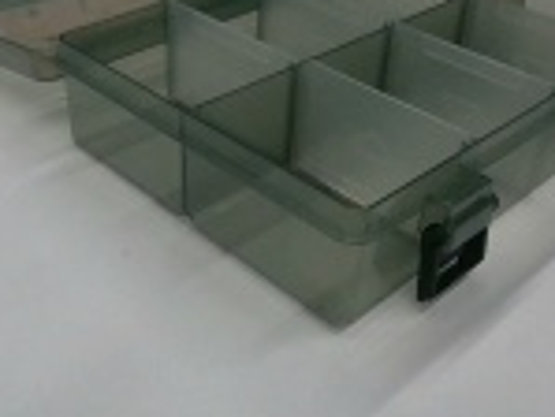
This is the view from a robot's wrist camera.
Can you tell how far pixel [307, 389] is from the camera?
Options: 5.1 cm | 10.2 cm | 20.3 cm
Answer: 20.3 cm
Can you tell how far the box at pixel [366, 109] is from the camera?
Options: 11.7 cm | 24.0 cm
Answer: 24.0 cm
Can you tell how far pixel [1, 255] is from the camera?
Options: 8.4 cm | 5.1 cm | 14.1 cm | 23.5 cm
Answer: 23.5 cm
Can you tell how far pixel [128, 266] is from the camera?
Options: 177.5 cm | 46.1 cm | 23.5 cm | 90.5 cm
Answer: 23.5 cm
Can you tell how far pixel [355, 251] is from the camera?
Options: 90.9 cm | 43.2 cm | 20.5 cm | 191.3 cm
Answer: 20.5 cm
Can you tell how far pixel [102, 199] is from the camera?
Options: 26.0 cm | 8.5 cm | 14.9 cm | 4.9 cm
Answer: 26.0 cm
